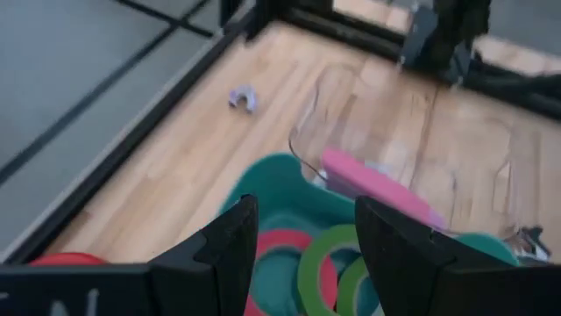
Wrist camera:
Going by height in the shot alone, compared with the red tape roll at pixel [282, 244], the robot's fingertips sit higher.
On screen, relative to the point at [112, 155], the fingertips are lower.
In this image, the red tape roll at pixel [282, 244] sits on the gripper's left.
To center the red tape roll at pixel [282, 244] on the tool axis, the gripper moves 1.1 centimetres to the left and 15.4 centimetres down.
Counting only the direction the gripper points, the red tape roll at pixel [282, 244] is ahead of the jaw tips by 18.8 centimetres.
